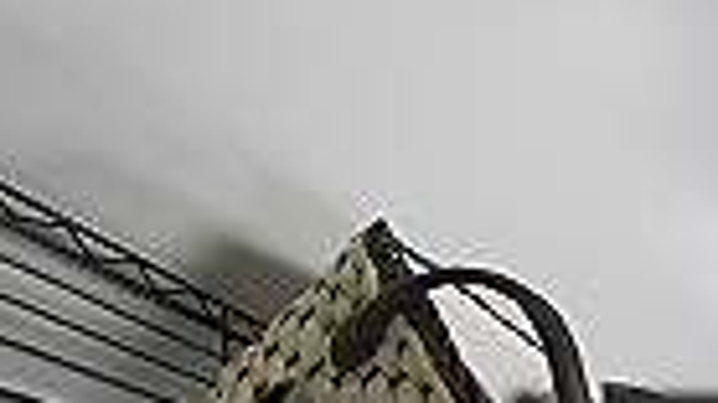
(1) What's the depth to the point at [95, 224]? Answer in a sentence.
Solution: From the viewpoint of this photo, the point at [95, 224] is 42.0 centimeters away.
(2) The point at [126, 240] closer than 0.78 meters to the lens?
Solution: yes
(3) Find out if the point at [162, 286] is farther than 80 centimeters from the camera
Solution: no
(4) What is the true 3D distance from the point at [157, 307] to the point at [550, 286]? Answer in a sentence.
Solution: In the real scene, the point at [157, 307] and the point at [550, 286] are separated by 49.1 centimeters, point to point.
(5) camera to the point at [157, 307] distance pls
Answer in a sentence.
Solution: The distance between the lens and the point at [157, 307] is 46.7 centimeters.
